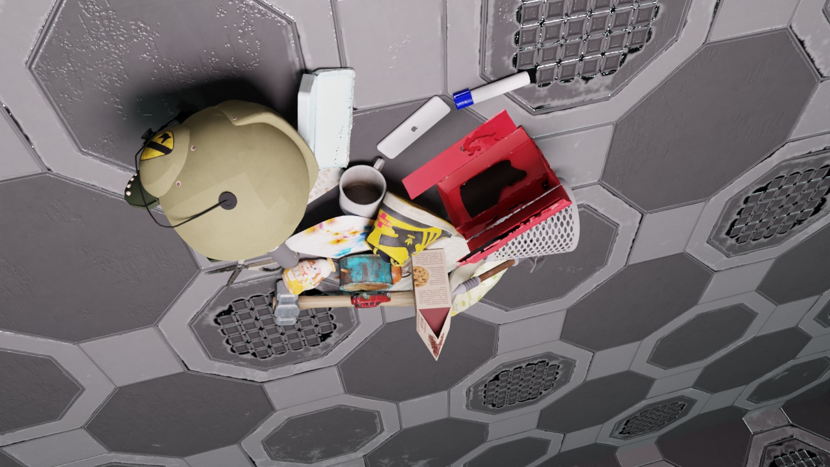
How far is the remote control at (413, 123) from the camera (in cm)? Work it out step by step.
Edge pixels: (382, 154), (444, 101)
Actual span across the line of sight ≈ 14.8 cm
Span in pixels = sqrt((444 - 382)^2 + (154 - 101)^2) = 82 px
Focal length ≈ 600 px
Depth = focal length * actual span / span in pixels = 600 * 14.8 / 82 = 108.3 cm
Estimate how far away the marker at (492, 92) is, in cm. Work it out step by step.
Edge pixels: (454, 102), (530, 76)
Actual span across the line of sight ≈ 14.0 cm
Span in pixels = sqrt((530 - 454)^2 + (102 - 76)^2) = 80 px
Depth = focal length * actual span / span in pixels = 600 * 14.0 / 80 = 105.0 cm
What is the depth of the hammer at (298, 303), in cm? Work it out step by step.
Edge pixels: (275, 292), (414, 305)
Actual span across the line of sight ≈ 31.5 cm
Span in pixels = sqrt((414 - 275)^2 + (305 - 292)^2) = 140 px
Depth = focal length * actual span / span in pixels = 600 * 31.5 / 140 = 135.0 cm
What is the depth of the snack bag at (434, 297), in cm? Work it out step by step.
Edge pixels: (429, 249), (436, 360)
Actual span across the line of sight ≈ 22.9 cm
Span in pixels = sqrt((436 - 429)^2 + (360 - 249)^2) = 111 px
Depth = focal length * actual span / span in pixels = 600 * 22.9 / 111 = 123.8 cm
